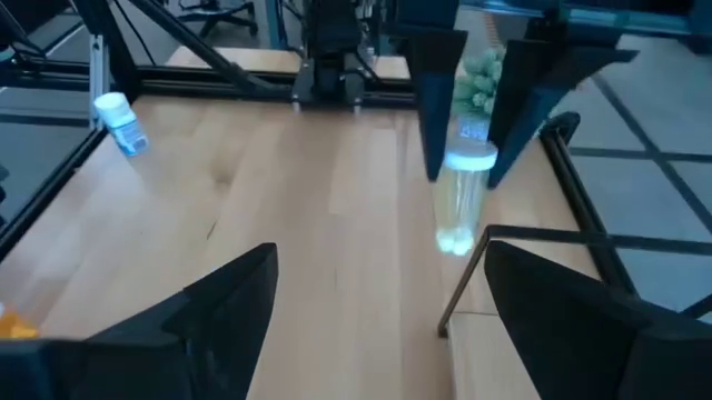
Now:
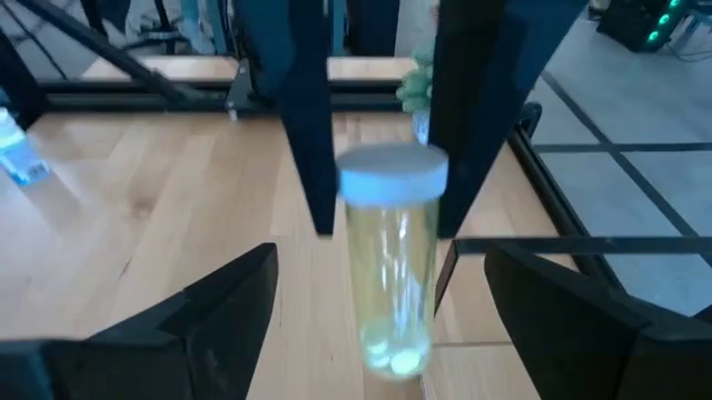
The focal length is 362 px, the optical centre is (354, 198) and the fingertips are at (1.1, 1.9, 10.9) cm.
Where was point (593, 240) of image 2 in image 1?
[610, 236]
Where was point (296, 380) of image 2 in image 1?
[348, 328]
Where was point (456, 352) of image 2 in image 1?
[479, 319]
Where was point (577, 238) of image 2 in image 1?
[596, 233]
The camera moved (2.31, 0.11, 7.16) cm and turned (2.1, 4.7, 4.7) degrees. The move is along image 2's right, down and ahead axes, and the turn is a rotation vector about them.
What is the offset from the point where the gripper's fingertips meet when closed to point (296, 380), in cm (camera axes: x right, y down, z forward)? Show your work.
In image 1: (348, 328)
Lens distortion: small
With the camera's turn undone = (348, 328) rotated by (-2.1, -4.7, -4.7) degrees = (329, 345)
Shift in y = 345 - 380 = -35 px
Pixels from centre = 345 - 198 = 147 px
Depth = (focal length · move down - pixels from centre · move ahead) / shift = (362 · 0.11 - 147 · 7.16) / (-35) = (39.82 - 1052.52) / (-35) = -1012.7 / (-35) = 28.9 cm
Right of the camera = (x - centre x) · depth / focal length = (296 - 354) · 28.9 / 362 = -4.6 cm
Down from the camera = (y - centre y) · depth / focal length = (380 - 198) · 28.9 / 362 = 14.5 cm
Offset = (right, down, depth) - fingertips = (-4.6, 14.5, 28.9) - (1.1, 1.9, 10.9) = (-5.7, 12.6, 18.0) cm
Between the fingers? no
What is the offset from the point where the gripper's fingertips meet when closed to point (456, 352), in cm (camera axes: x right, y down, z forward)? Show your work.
In image 1: (479, 319)
Lens distortion: small
With the camera's turn undone = (479, 319) rotated by (-2.1, -4.7, -4.7) degrees = (458, 321)
Shift in y = 321 - 352 = -31 px
Pixels from centre = 321 - 198 = 123 px
Depth = (focal length · move down - pixels from centre · move ahead) / shift = (362 · 0.11 - 123 · 7.16) / (-31) = (39.82 - 880.68) / (-31) = -840.86 / (-31) = 27.1 cm
Right of the camera = (x - centre x) · depth / focal length = (456 - 354) · 27.1 / 362 = 7.6 cm
Down from the camera = (y - centre y) · depth / focal length = (352 - 198) · 27.1 / 362 = 11.5 cm
Offset = (right, down, depth) - fingertips = (7.6, 11.5, 27.1) - (1.1, 1.9, 10.9) = (6.5, 9.6, 16.2) cm
Between the fingers? no
